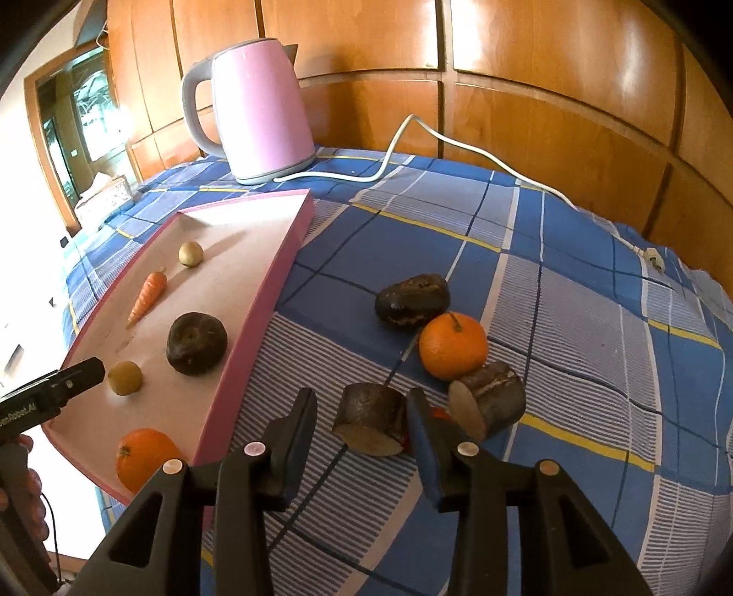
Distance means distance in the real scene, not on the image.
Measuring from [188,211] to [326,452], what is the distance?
32.4 centimetres

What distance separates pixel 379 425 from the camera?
4.36 inches

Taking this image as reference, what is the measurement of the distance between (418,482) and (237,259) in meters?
0.232

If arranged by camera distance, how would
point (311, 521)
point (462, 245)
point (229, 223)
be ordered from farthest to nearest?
point (229, 223)
point (462, 245)
point (311, 521)

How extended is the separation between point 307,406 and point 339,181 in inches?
12.90

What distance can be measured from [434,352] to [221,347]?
0.124 m

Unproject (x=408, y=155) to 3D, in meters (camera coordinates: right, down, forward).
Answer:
(0.079, -0.270, 0.400)

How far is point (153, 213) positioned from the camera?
0.411 m

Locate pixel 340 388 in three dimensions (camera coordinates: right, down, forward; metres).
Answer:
(-0.011, 0.039, 0.157)

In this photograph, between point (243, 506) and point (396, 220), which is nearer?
point (243, 506)

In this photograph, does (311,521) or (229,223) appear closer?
(311,521)

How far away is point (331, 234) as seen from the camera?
0.260 meters

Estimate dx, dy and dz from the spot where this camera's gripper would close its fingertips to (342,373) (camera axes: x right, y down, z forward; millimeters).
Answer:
(-12, -5, 35)

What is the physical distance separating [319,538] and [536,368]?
161 mm

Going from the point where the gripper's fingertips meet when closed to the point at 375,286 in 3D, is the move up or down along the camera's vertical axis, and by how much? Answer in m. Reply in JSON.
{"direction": "up", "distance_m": 0.062}

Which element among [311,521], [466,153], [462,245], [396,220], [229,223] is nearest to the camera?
[311,521]

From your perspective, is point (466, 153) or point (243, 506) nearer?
point (243, 506)

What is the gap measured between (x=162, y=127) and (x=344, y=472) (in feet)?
4.023

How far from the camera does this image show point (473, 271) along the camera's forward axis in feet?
0.720

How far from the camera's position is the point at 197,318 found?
0.526 feet

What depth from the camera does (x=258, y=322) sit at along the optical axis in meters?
0.167

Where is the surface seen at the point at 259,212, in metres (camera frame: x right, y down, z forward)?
(-0.113, -0.120, 0.283)

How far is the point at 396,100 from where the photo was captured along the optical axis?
0.366 m

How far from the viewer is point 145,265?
0.242 m

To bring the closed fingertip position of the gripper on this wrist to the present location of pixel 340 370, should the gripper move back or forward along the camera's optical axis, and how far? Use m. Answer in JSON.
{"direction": "forward", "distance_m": 0.036}

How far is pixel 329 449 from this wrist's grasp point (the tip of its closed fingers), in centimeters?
3.4

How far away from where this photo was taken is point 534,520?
0.164 feet
